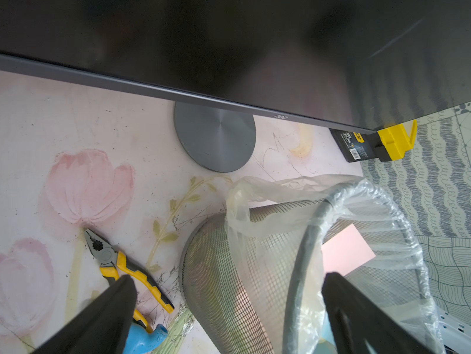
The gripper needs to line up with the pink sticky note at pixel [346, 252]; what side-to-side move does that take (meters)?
Right by 0.150 meters
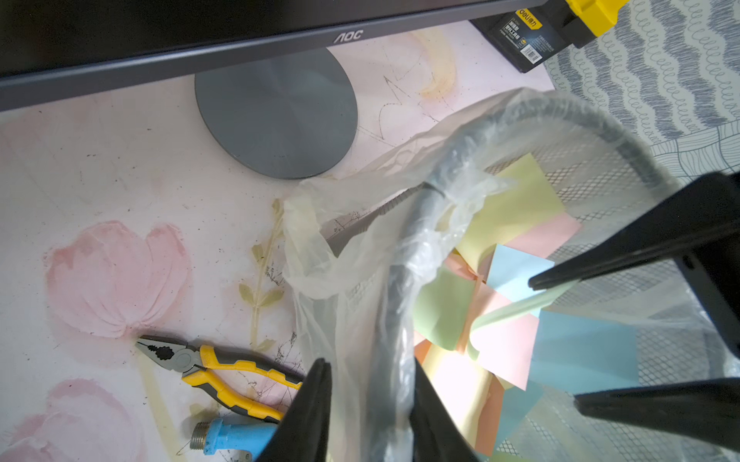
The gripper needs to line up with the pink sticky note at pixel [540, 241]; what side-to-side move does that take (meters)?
Right by 0.130 meters
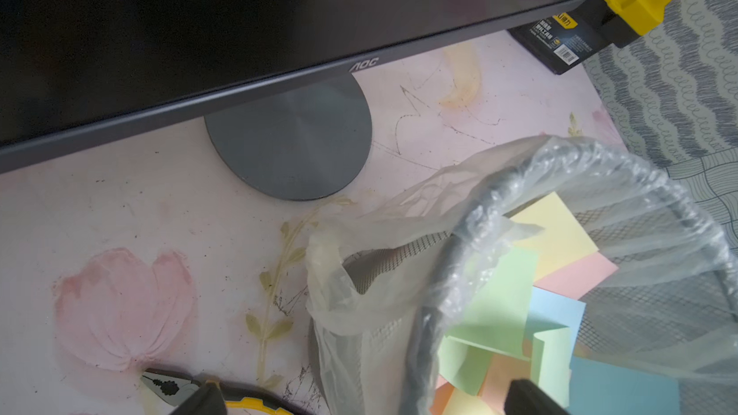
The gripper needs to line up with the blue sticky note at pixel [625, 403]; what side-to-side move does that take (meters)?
Right by 0.169 meters
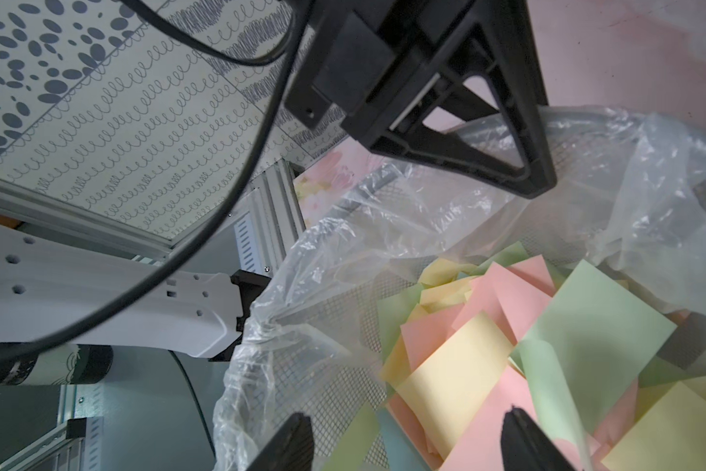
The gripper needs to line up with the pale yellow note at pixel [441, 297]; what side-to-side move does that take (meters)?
Right by 0.025 meters
